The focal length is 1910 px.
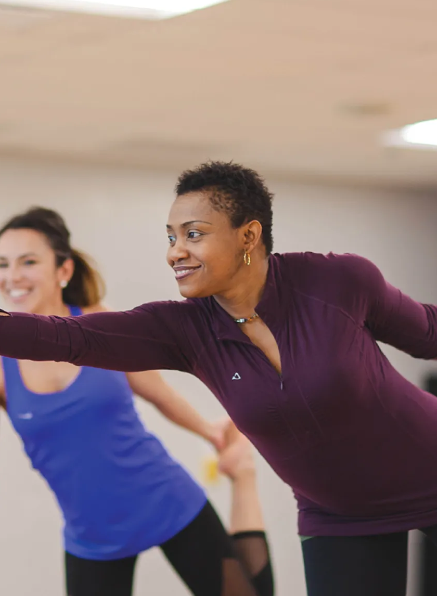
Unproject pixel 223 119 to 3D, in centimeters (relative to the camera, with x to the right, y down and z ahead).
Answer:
(2, -67, 716)

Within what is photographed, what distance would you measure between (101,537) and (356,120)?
232 centimetres

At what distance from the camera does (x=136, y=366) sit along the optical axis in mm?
3793

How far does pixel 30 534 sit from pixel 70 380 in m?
2.97

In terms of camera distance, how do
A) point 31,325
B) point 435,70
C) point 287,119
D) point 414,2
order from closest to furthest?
point 31,325 < point 414,2 < point 435,70 < point 287,119

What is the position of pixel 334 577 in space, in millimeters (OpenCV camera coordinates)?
(243, 584, 3986)

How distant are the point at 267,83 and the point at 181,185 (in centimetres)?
245

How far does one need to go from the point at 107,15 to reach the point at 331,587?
1.79 m

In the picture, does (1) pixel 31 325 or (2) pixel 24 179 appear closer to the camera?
(1) pixel 31 325

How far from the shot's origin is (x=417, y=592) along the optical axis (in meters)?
9.43

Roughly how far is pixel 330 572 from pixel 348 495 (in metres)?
0.23

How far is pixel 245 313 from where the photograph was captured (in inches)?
151

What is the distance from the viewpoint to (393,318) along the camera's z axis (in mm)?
3886

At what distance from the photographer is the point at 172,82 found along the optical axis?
20.4 feet

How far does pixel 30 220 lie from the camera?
5.86 meters

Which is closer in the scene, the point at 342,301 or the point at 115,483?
the point at 342,301

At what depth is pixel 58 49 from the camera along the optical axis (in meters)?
5.54

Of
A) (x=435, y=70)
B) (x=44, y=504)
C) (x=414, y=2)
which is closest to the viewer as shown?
(x=414, y=2)

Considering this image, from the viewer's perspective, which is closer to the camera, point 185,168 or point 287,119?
point 287,119

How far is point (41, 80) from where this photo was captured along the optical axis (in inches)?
243

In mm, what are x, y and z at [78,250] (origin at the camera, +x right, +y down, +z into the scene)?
(-439, -147, 5966)

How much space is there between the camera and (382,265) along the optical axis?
972 cm

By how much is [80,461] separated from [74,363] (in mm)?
1703
